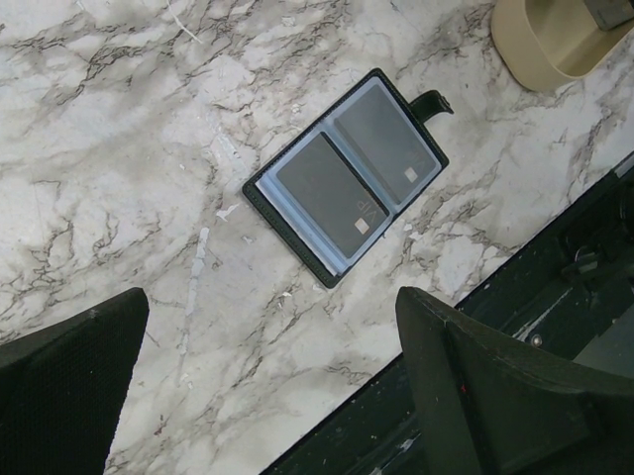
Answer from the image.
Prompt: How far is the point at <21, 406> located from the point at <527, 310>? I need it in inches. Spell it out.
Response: Seventeen inches.

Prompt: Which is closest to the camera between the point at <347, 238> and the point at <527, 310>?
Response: The point at <347, 238>.

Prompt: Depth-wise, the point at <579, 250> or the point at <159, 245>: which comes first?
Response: The point at <159, 245>.

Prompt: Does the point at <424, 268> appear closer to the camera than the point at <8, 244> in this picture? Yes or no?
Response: No.

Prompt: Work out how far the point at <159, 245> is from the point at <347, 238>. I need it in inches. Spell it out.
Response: Five inches.

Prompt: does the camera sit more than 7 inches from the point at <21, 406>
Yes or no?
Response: No.

